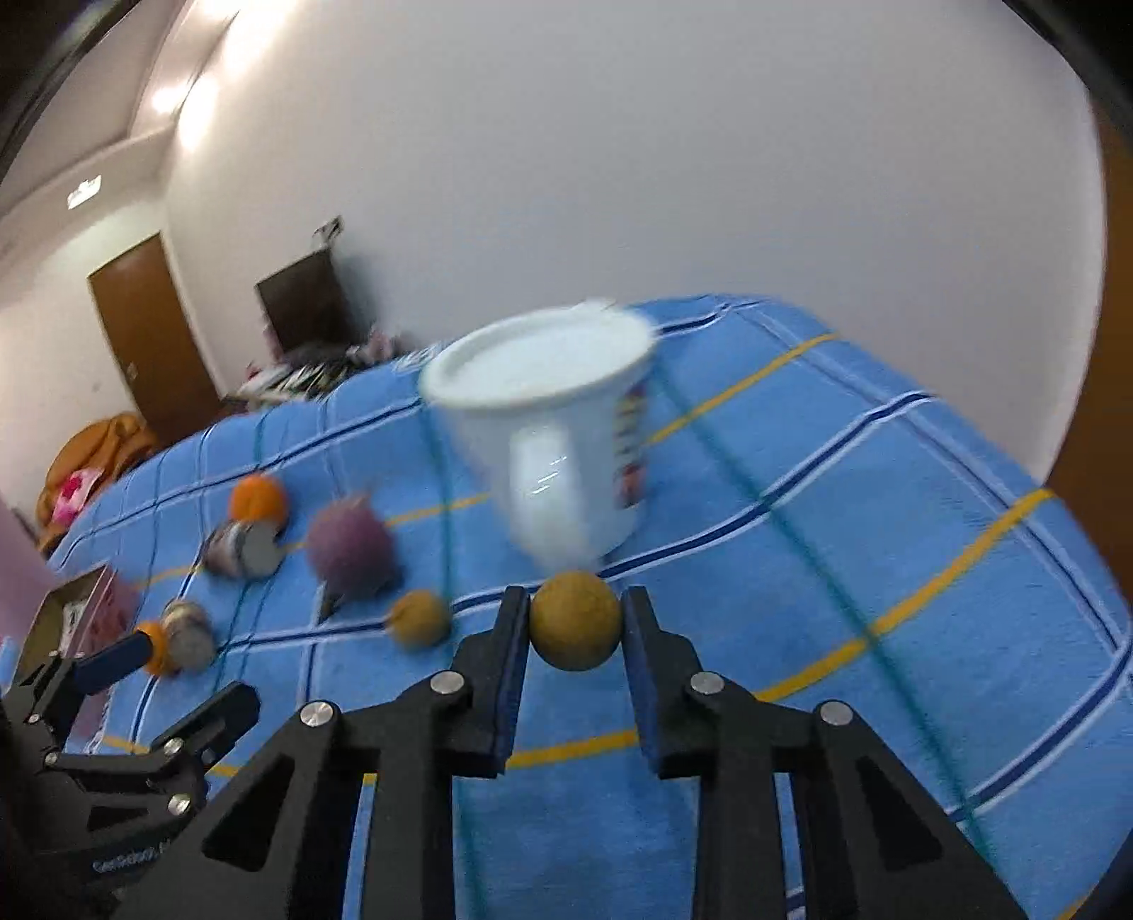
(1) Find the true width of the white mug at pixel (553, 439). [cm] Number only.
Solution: 7.7
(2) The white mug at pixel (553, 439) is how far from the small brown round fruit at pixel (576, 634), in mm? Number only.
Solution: 68
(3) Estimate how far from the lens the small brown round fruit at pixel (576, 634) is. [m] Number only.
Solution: 0.109
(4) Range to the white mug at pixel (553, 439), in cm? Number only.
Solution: 14.8
